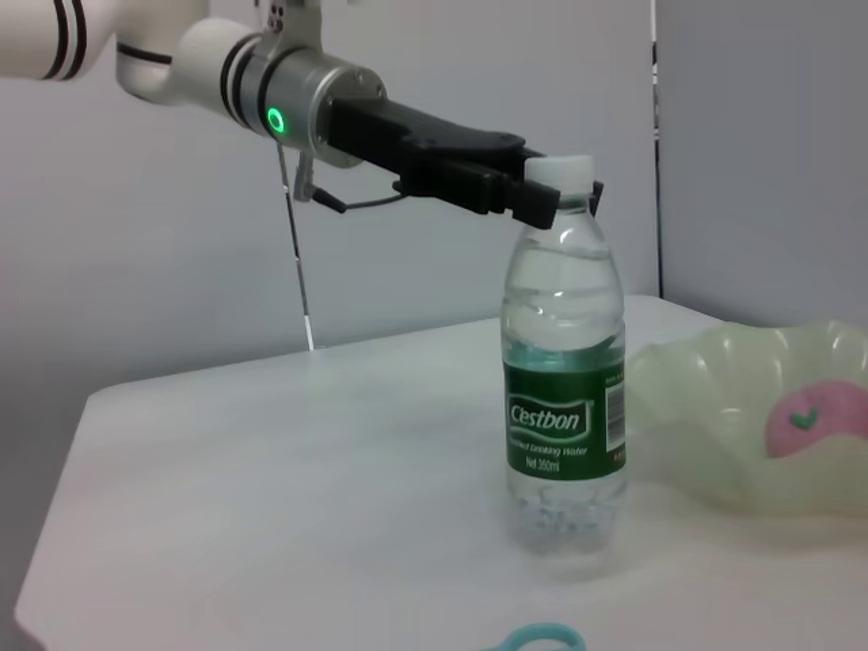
Horizontal move in the image needed to bring the white cap at pixel 567,175 to the fruit plate at pixel 703,393: right.
The side of the image the green label must move toward to reach the fruit plate at pixel 703,393 is the right.
Considering only the image's vertical axis, the way the green label lies from the bottle is down.
